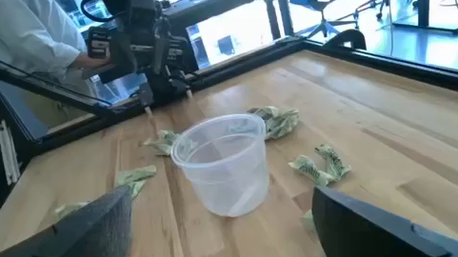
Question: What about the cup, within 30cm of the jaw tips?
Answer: Yes

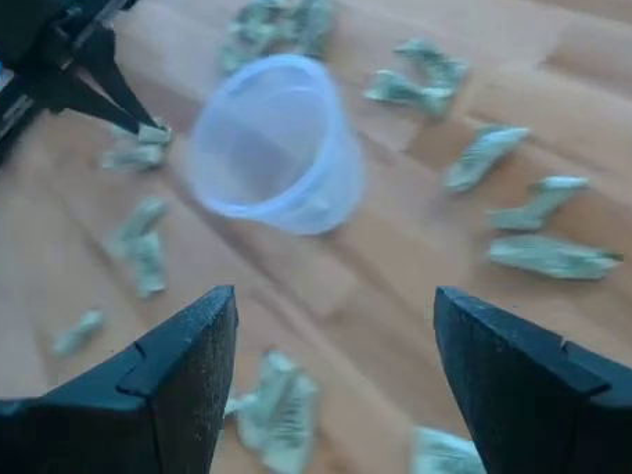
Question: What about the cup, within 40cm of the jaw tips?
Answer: Yes

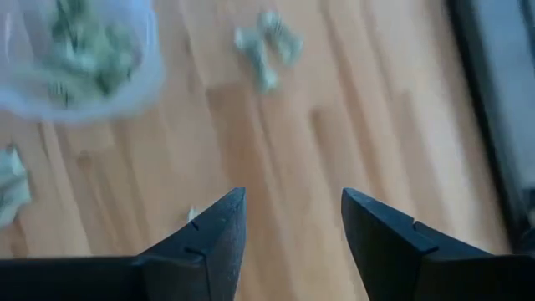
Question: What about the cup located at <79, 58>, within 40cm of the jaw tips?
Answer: Yes

